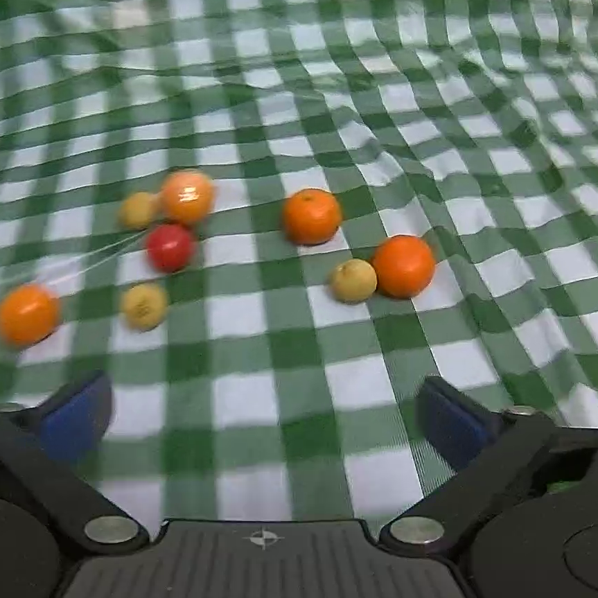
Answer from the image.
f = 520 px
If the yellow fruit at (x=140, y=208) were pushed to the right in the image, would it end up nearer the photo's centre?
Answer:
yes
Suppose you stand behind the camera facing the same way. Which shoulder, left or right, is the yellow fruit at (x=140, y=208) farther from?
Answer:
right
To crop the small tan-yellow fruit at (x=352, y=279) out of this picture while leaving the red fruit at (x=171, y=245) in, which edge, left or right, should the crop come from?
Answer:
right
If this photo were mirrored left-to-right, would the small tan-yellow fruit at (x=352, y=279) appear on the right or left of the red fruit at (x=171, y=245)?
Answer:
left
